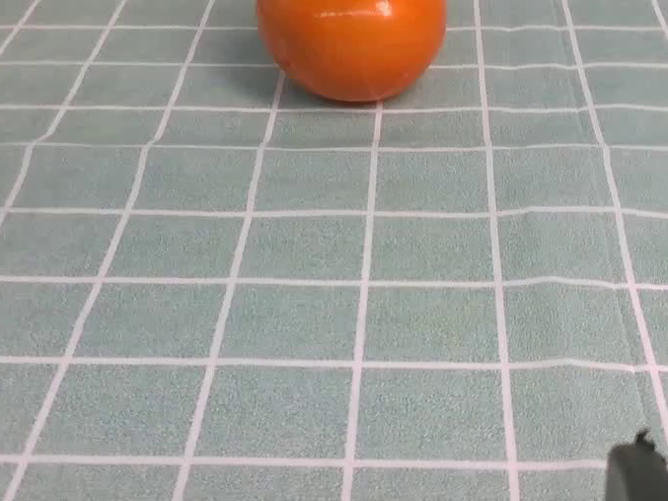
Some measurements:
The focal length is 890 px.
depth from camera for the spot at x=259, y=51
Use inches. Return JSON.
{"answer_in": 18.0}
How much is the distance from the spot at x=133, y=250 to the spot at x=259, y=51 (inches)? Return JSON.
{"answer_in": 6.1}
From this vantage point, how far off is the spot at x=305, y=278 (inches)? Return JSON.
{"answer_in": 12.9}
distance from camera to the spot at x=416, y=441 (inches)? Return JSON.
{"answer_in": 10.5}
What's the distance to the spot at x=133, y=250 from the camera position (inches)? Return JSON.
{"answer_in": 13.6}
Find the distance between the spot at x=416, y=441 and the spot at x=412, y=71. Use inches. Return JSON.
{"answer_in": 7.4}
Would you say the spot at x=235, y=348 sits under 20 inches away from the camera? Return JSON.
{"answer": true}
